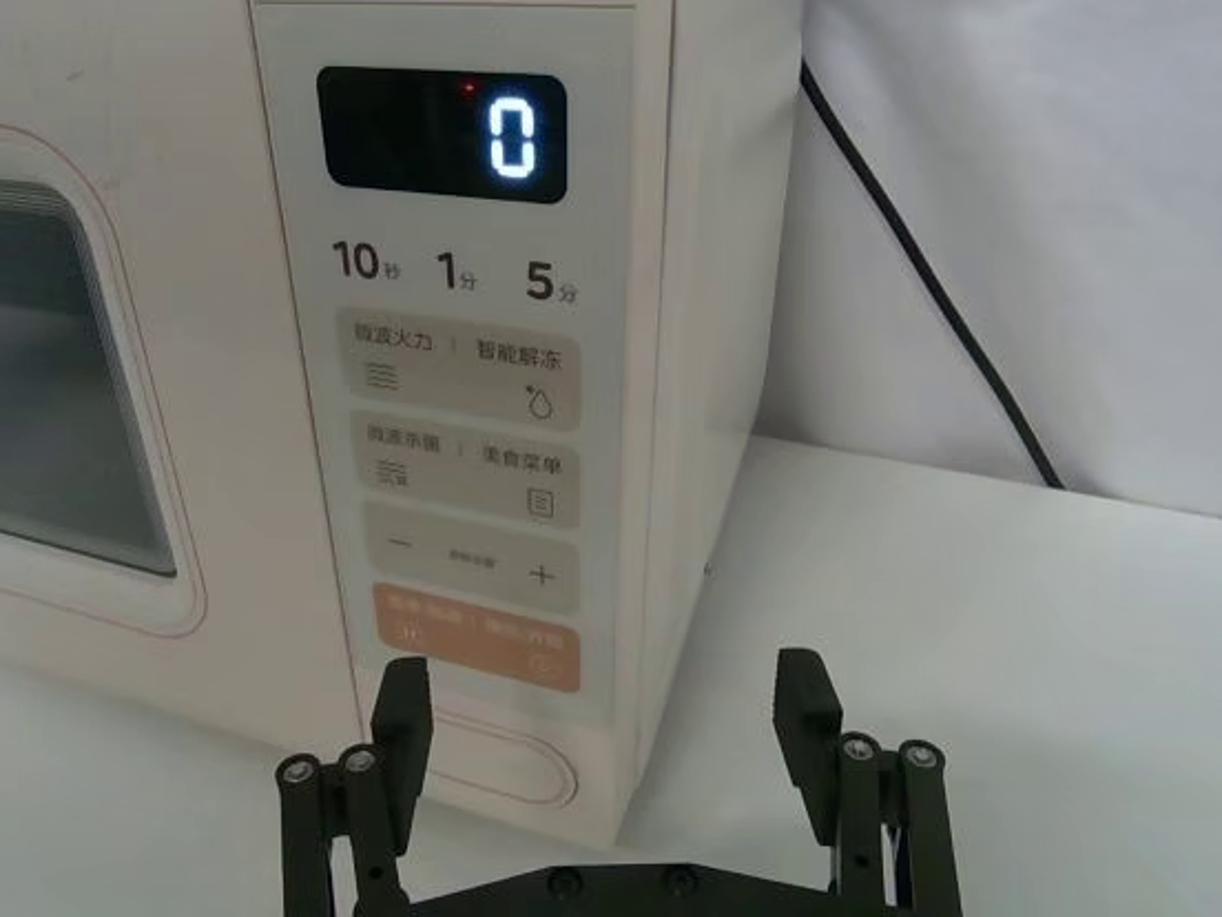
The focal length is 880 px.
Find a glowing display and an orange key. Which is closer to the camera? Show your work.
Glowing display: pixel (443, 138), depth ≈ 17.2 cm
Orange key: pixel (481, 636), depth ≈ 23.2 cm
Depths: 17.2 < 23.2
Answer: glowing display
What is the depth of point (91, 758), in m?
0.300
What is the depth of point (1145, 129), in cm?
35.4
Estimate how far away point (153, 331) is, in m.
0.223
